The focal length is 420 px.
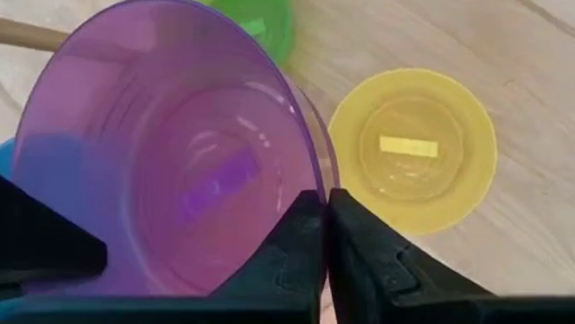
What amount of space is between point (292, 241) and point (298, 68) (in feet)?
1.00

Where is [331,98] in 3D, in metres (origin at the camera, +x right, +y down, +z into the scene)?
(0.037, -0.055, 0.358)

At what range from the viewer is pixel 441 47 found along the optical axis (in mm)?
325

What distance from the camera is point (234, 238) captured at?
15.4 centimetres

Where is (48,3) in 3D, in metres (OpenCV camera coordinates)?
(-0.262, -0.174, 0.452)

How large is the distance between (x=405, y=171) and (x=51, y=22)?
1.327ft

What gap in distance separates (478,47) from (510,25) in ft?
0.09

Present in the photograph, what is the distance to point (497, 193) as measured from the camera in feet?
1.06

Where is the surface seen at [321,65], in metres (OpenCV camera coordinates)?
(0.030, -0.083, 0.358)

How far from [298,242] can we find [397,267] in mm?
18

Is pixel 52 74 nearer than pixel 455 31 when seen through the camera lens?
Yes

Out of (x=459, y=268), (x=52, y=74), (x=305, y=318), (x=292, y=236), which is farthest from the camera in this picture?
(x=459, y=268)

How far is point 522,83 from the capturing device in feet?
1.01

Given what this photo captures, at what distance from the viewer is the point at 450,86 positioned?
0.29 m

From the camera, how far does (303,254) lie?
7.1 cm

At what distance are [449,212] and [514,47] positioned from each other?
0.13 meters

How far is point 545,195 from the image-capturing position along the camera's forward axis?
12.25 inches

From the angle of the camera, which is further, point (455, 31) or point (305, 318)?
point (455, 31)

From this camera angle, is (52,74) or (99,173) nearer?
(52,74)

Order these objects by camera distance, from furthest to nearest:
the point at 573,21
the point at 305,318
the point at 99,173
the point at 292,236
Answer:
1. the point at 573,21
2. the point at 99,173
3. the point at 292,236
4. the point at 305,318

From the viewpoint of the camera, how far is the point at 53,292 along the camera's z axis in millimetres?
151

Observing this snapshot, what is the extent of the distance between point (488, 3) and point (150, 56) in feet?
0.90

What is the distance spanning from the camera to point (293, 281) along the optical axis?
0.06 m
